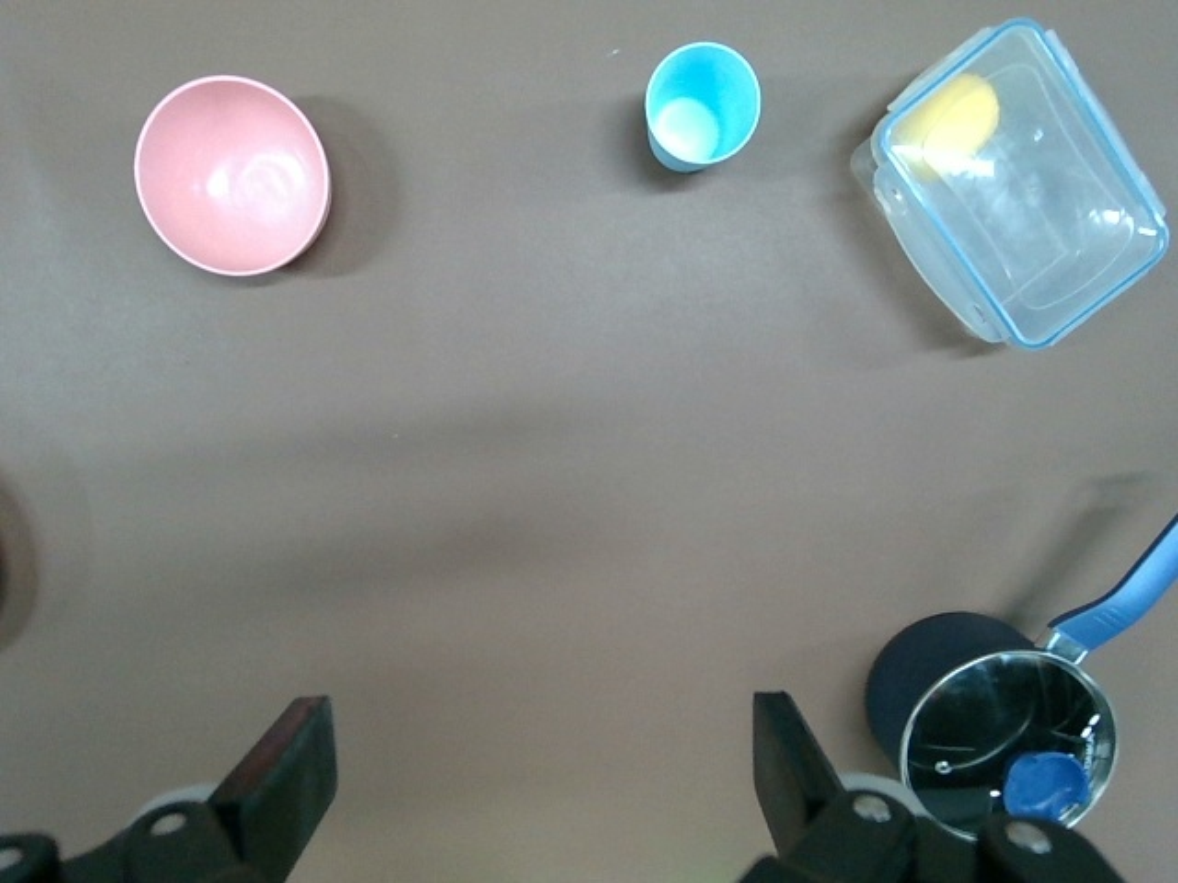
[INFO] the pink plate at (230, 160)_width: 13.6 centimetres
